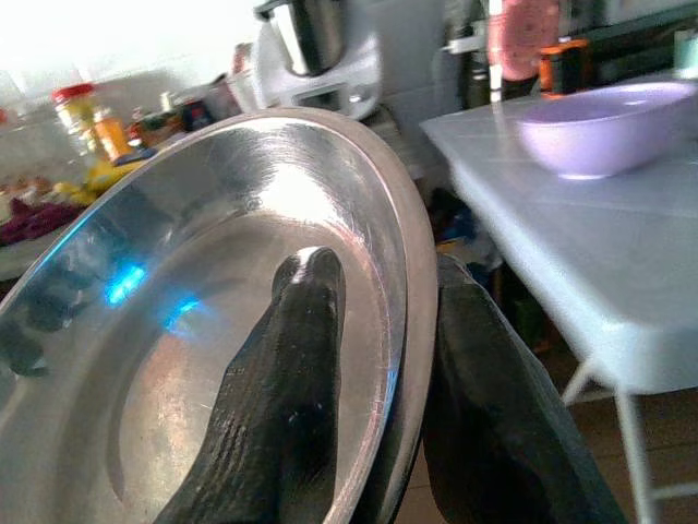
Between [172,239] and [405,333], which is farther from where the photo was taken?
[172,239]

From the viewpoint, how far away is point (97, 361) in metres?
0.168

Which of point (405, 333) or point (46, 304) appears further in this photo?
point (46, 304)

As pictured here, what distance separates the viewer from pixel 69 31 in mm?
1060

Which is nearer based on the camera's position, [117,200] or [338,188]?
[338,188]

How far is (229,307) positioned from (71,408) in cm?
6.6

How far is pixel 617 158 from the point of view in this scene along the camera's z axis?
1.079 feet

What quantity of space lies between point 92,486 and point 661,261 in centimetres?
31.3

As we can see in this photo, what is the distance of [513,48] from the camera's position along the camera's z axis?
2.424 feet

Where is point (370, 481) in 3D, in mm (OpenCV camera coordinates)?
(3, 32, 61)

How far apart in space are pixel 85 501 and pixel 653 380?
232mm

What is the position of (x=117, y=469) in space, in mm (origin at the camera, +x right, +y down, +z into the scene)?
(-75, 71, 143)

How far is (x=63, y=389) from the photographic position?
161 mm

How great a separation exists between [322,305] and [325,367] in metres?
0.012

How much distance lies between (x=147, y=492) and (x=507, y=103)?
866 mm

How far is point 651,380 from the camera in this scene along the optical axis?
20.0 cm

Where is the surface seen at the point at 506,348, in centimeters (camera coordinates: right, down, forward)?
(2.3, 1.4, 6.4)

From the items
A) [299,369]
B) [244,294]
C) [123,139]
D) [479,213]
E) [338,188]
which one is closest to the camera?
[299,369]

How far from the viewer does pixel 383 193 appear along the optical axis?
0.332ft

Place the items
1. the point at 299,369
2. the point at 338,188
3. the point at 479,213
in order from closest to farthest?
the point at 299,369
the point at 338,188
the point at 479,213

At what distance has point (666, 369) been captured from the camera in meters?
0.200

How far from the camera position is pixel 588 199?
0.374m

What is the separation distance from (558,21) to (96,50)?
1.034m
